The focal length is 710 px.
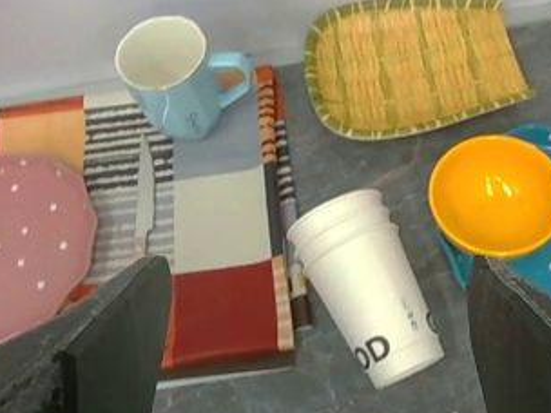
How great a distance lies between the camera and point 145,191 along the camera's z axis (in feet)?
2.302

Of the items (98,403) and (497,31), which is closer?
(98,403)

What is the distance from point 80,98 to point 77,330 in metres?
0.691

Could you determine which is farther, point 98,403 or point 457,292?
point 457,292

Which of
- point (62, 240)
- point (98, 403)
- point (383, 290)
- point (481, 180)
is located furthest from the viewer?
point (62, 240)

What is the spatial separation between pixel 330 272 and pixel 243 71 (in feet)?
0.676

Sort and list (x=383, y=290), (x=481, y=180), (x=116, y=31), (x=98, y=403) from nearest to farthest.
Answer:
(x=98, y=403)
(x=383, y=290)
(x=481, y=180)
(x=116, y=31)

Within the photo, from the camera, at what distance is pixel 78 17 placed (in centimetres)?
70.4

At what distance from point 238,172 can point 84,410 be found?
0.595 meters

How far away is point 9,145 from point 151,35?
0.207 m

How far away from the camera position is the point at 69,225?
687 millimetres

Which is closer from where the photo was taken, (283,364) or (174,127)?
(283,364)

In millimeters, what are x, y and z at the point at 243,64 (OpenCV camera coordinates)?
(-28, -128, 636)

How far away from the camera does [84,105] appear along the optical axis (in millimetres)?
756

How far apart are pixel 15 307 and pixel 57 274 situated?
45 millimetres

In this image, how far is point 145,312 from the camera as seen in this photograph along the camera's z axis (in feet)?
0.436

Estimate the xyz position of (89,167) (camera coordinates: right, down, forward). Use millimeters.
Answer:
(-185, -40, 723)

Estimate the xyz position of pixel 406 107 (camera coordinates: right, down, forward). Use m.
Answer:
(0.130, -0.098, 0.691)

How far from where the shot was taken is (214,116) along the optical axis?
69.9 centimetres

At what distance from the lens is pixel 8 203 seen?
0.709 m

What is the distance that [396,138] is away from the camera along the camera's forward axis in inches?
27.11

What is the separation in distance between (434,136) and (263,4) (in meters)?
0.218

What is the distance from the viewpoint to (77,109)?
0.755 m
